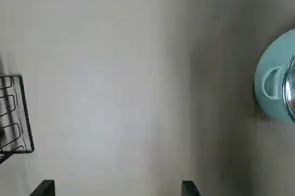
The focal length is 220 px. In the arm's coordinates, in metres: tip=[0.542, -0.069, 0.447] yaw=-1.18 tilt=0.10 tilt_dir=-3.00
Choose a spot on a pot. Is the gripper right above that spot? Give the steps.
Pot: at (285, 83)
Where the gripper would land: (135, 96)
Error right in the picture ≈ 0.313 m
Error up in the picture ≈ 0.047 m
Picture right, in the arm's axes = (cos(yaw), sin(yaw)) = (cos(-1.18), sin(-1.18)) = (0.381, -0.925)
Picture up, in the arm's axes = (-sin(yaw), cos(yaw)) = (0.925, 0.381)
Move = error right * picture right + error up * picture up = 0.313 * (0.381, -0.925) + 0.047 * (0.925, 0.381) = (0.163, -0.272) m
New position = tip + move = (0.542, -0.069) + (0.163, -0.272) = (0.705, -0.341) m
Length of the move = sqrt(0.163^2 + (-0.272)^2) = 0.317 m
Lined up (within 0.02 m)? 0.317 >= 0.02, so no
